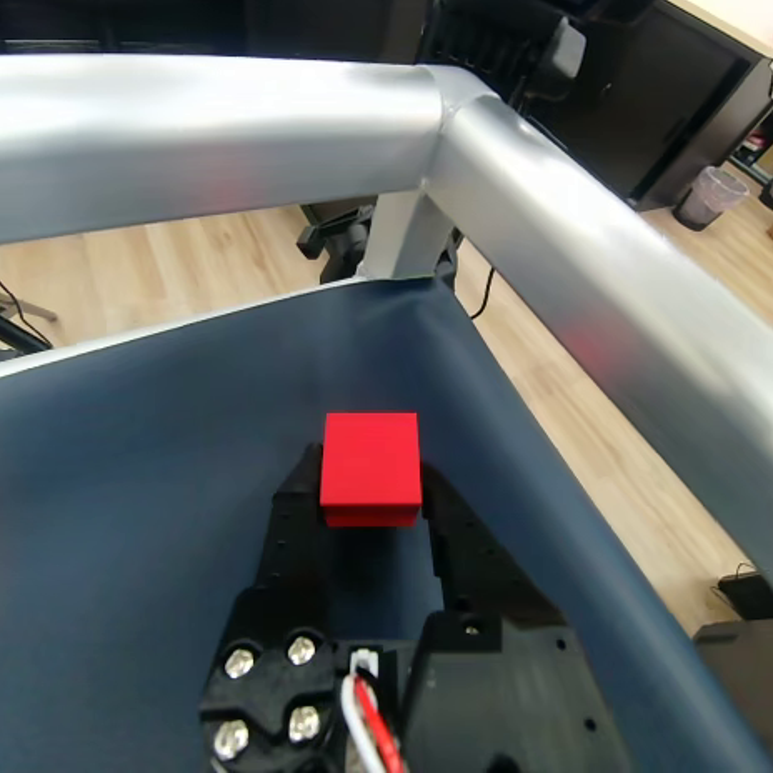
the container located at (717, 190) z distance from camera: 7ft
